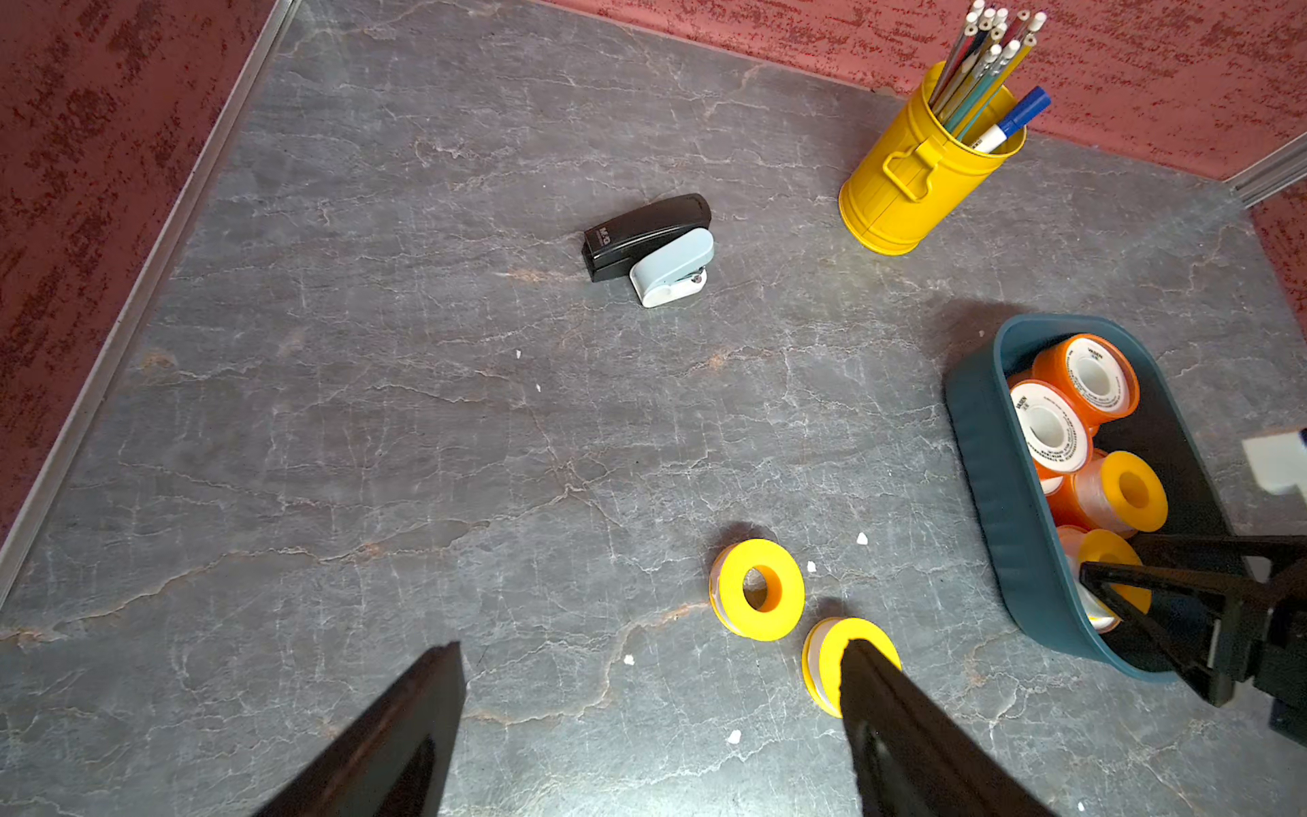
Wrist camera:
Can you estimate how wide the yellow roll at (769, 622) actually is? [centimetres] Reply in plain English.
Just about 6.3cm.
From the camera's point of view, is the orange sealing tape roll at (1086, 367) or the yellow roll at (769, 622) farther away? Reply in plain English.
I think the orange sealing tape roll.
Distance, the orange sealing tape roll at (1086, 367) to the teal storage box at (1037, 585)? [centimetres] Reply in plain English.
Roughly 19.2cm.
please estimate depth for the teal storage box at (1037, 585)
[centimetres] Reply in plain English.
Depth: 31.6cm.
